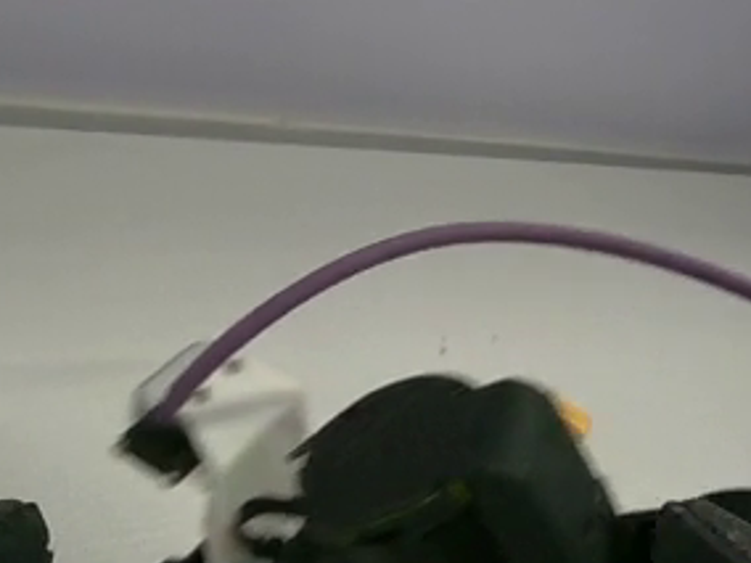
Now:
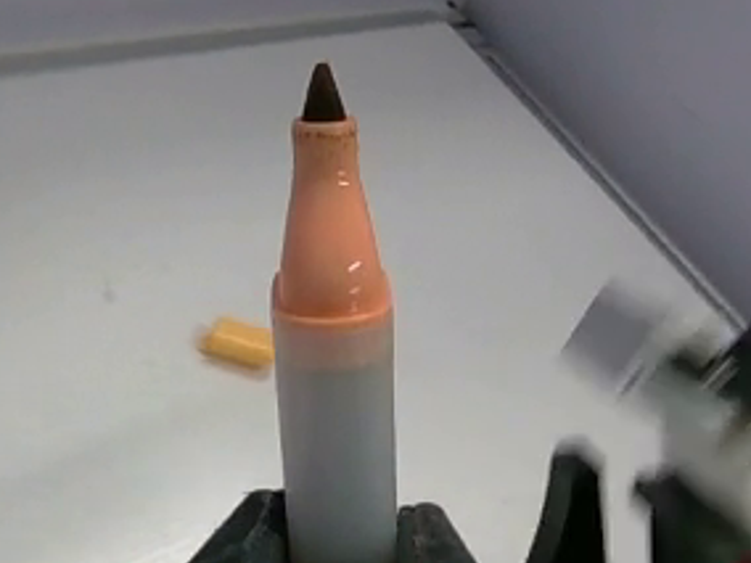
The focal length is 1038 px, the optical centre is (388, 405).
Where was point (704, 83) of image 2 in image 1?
out of view
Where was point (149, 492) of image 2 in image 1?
hidden
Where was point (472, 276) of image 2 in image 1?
out of view
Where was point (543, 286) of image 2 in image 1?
out of view
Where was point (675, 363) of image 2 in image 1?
moved
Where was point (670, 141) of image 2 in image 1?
out of view
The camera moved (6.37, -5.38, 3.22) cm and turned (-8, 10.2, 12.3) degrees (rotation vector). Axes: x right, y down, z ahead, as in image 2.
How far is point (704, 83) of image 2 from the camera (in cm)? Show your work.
Same point in image 1: out of view, so can't triangulate
Depth ~ 86.0 cm
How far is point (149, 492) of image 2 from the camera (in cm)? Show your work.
Same point in image 1: hidden, so can't triangulate
Depth ~ 54.3 cm
